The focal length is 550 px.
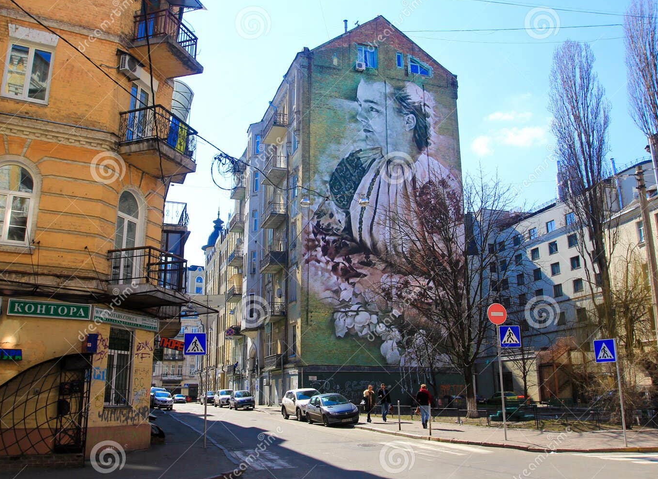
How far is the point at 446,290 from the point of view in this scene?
82.3 feet

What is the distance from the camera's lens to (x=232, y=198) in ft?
213

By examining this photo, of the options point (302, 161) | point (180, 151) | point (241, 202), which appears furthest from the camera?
point (241, 202)

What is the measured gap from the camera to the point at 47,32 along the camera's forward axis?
1434 cm

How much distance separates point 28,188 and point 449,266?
17.9 meters

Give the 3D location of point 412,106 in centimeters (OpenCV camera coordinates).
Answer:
(641, -1021, 4243)

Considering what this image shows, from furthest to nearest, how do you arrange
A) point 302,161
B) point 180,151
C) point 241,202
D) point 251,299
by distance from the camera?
point 241,202 → point 251,299 → point 302,161 → point 180,151

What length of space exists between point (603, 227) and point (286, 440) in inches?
655

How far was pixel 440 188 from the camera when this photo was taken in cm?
3042

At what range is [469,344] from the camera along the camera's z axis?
25102mm

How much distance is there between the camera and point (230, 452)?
1429cm

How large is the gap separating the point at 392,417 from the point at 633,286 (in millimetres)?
13255

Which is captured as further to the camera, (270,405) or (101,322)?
(270,405)

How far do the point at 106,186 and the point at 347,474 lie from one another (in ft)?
30.7

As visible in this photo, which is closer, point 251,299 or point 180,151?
point 180,151

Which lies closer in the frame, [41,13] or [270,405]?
[41,13]

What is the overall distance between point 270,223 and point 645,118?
2764 cm

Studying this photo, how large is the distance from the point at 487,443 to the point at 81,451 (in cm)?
1060

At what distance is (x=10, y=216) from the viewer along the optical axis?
13.1 metres

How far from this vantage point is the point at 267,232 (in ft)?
161

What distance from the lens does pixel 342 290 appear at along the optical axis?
124 ft

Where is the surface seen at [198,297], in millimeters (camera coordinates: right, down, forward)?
(-5318, 2373, 22293)

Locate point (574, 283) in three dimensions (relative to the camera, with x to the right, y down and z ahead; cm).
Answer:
(2300, 409, 5136)
